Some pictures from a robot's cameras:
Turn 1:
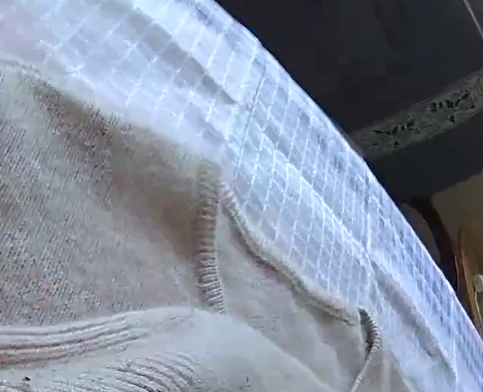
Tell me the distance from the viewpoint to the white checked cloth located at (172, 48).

Close to 25.9 cm.

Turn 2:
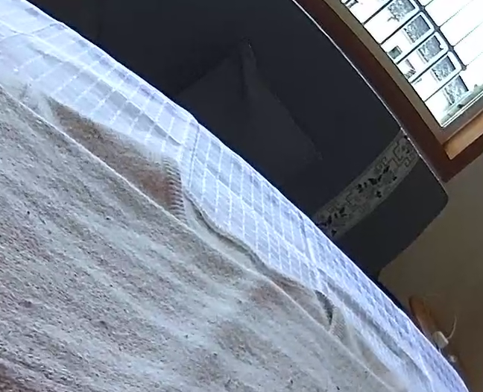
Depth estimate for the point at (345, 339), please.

It's roughly 31.5 cm from the lens.

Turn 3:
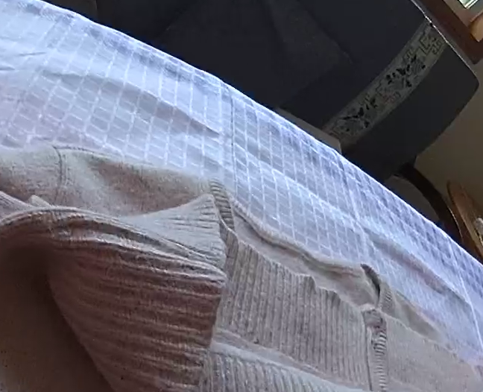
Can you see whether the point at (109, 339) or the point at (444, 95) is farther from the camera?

It's the point at (444, 95).

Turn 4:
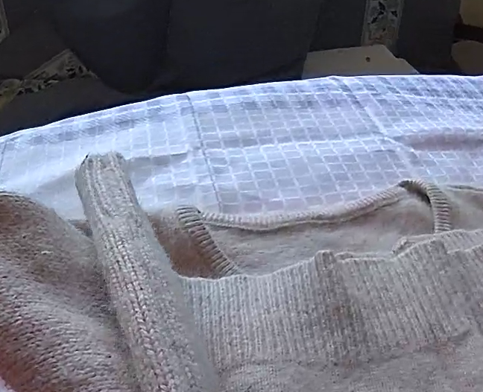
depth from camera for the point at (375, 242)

Around 26.2 cm.

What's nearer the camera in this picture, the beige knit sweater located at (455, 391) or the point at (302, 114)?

That's the beige knit sweater located at (455, 391).

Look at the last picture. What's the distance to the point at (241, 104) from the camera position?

That's 38.3 cm.

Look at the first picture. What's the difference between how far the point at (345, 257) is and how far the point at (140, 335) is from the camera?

It's 19.0 cm deeper.

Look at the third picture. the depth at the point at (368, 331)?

Depth: 28.9 cm.

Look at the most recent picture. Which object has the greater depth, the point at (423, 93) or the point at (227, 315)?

the point at (423, 93)

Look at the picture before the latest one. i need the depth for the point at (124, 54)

About 34.2 cm.

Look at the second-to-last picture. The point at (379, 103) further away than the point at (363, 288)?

yes

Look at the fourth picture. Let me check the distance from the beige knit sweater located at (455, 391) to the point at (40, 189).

Around 28.4 cm.

